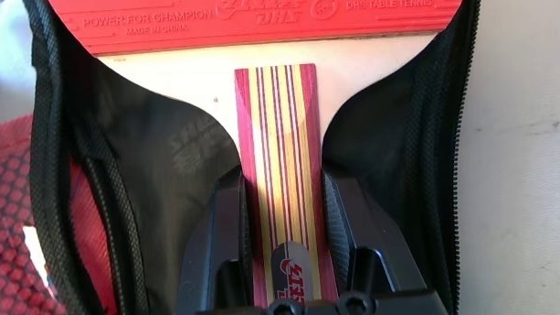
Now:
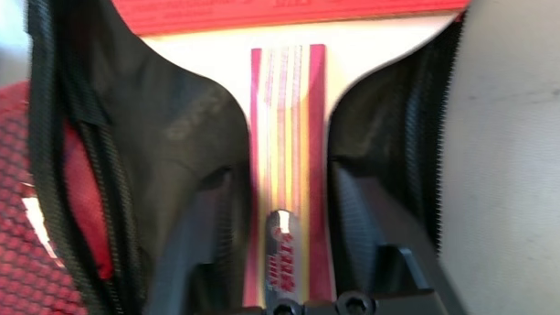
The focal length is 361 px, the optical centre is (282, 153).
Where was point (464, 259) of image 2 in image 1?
[480, 288]
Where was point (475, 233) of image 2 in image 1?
[489, 262]
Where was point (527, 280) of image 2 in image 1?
[542, 307]
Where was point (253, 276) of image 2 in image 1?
out of view
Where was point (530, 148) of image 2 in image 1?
[535, 177]
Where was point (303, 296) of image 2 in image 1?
out of view
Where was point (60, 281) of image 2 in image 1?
out of view
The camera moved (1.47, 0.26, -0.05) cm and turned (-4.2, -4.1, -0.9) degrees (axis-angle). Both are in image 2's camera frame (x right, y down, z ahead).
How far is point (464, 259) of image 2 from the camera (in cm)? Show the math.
In image 1: (480, 288)
Lens distortion: small
Without the rotation = (480, 288) rotated by (4.2, 4.1, 0.9) degrees = (507, 267)
Disparity in x = 507 - 464 = 43 px
Pixels from centre = 507 - 282 = 225 px
Depth = (focal length * move right - pixels from centre * move ahead) / disparity = (361 * 1.47 - 225 * (-0.05)) / 43 = (530.67 - (-11.25)) / 43 = 541.92 / 43 = 12.6 cm
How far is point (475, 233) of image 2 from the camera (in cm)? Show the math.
In image 1: (489, 262)
Lens distortion: small
Without the rotation = (489, 262) rotated by (4.2, 4.1, 0.9) degrees = (519, 241)
Disparity in x = 519 - 475 = 44 px
Pixels from centre = 519 - 282 = 237 px
Depth = (focal length * move right - pixels from centre * move ahead) / disparity = (361 * 1.47 - 237 * (-0.05)) / 44 = (530.67 - (-11.85)) / 44 = 542.52 / 44 = 12.3 cm
